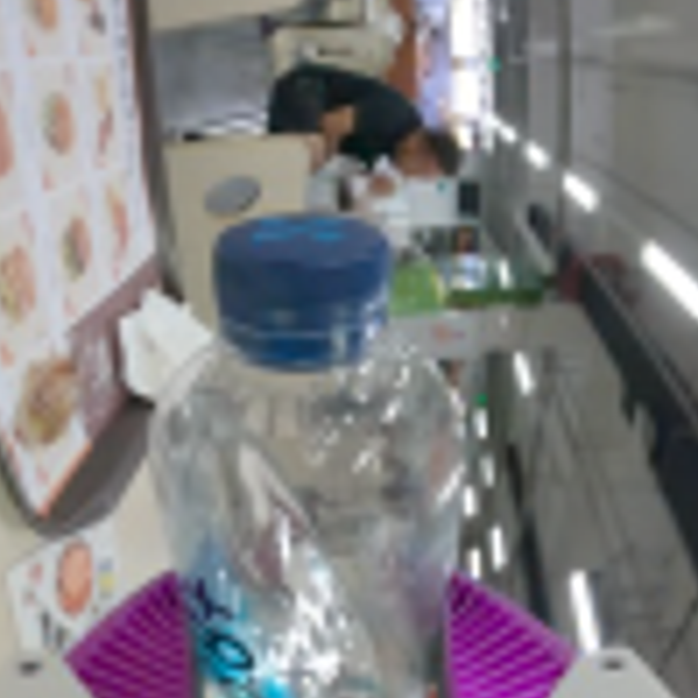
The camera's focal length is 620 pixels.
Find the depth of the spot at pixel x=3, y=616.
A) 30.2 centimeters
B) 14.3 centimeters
A
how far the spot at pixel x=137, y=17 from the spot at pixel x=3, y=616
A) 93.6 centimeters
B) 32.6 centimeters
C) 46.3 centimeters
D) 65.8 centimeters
C
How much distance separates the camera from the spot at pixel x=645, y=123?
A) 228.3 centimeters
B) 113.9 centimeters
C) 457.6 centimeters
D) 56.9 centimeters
C
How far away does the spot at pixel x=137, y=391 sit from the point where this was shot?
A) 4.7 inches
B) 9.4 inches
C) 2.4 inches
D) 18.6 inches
D
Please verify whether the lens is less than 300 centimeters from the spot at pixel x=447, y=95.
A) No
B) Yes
A
